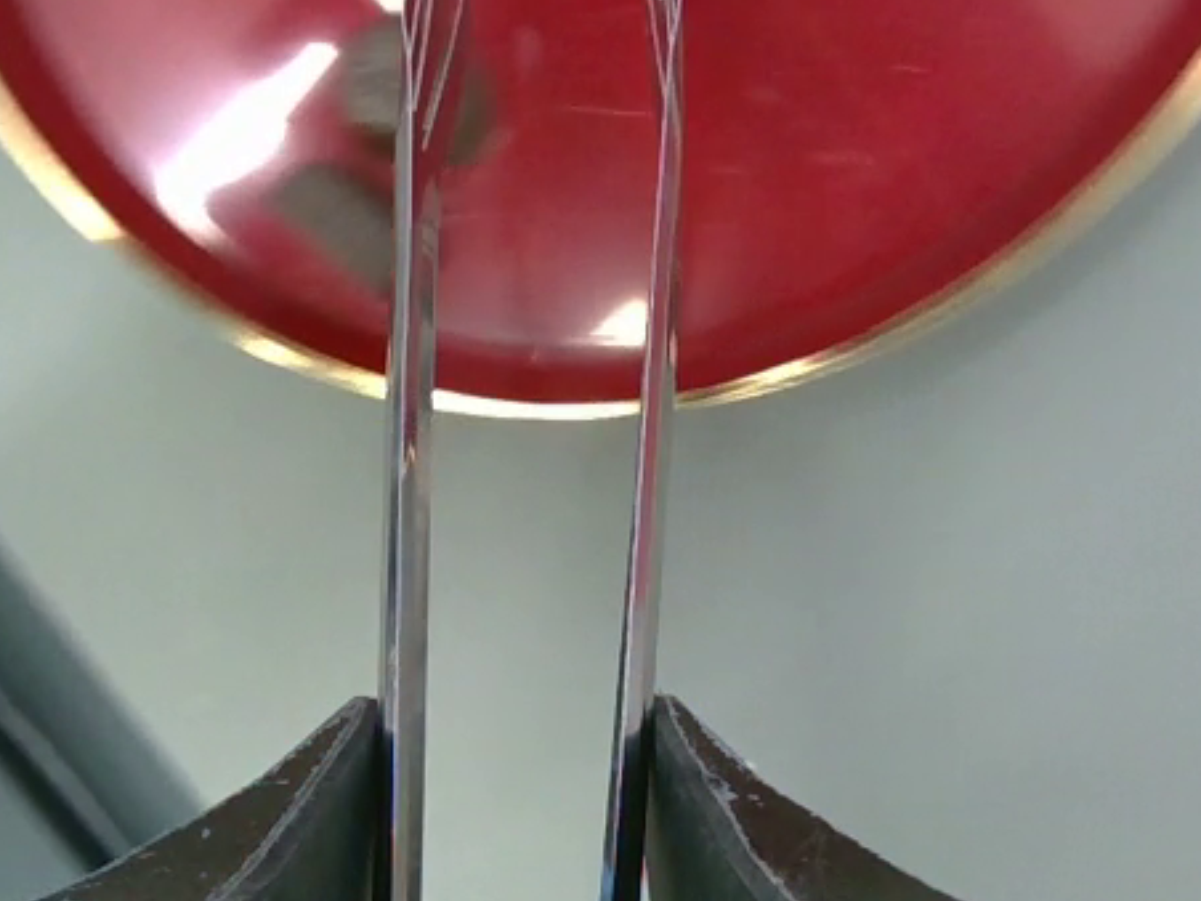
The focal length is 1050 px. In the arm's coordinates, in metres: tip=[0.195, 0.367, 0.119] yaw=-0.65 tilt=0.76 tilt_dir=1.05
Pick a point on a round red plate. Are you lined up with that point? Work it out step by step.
Round red plate: at (915, 102)
Going straight down, the gripper lands at: (569, 609)
Offset right in the picture ≈ 0.073 m
Offset up in the picture ≈ 0.113 m
Picture right, in the arm's axes = (cos(yaw), sin(yaw)) = (cos(-0.65), sin(-0.65)) = (0.796, -0.605)
Picture up, in the arm's axes = (-sin(yaw), cos(yaw)) = (0.605, 0.796)
Move = offset right * picture right + offset up * picture up = 0.073 * (0.796, -0.605) + 0.113 * (0.605, 0.796) = (0.126, 0.046) m
Goal = tip + move = (0.195, 0.367) + (0.126, 0.046) = (0.321, 0.413) m
Distance to move = sqrt(0.126^2 + 0.046^2) = 0.134 m
Lined up (within 0.02 m)? 0.134 >= 0.02, so no
